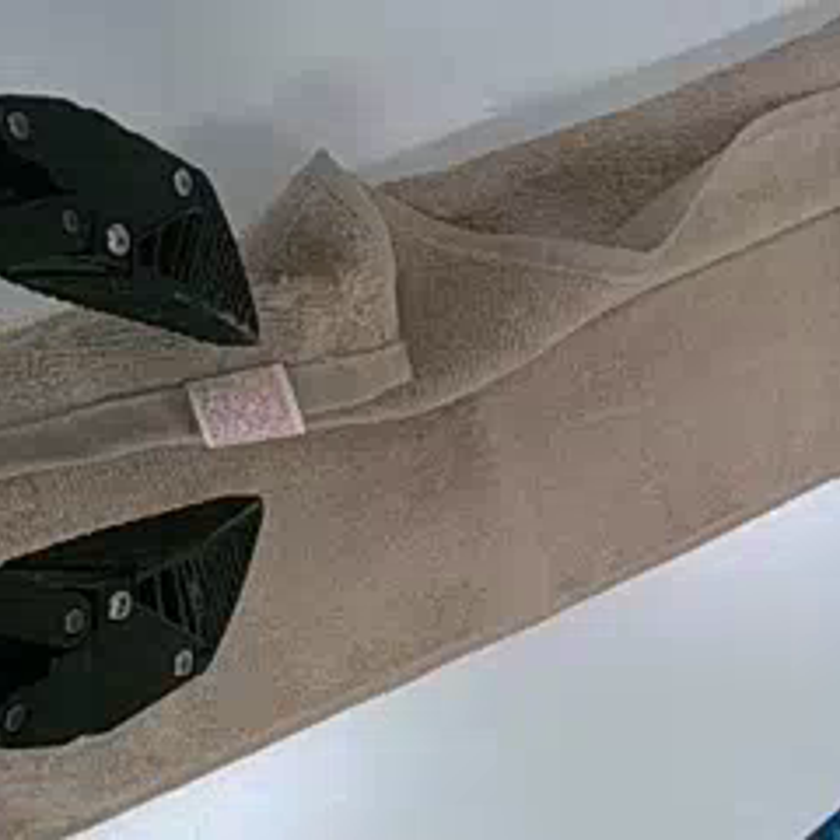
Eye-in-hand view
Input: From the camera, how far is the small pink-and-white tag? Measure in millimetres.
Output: 238 millimetres
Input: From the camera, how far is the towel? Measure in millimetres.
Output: 314 millimetres
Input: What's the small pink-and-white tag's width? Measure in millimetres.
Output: 30 millimetres
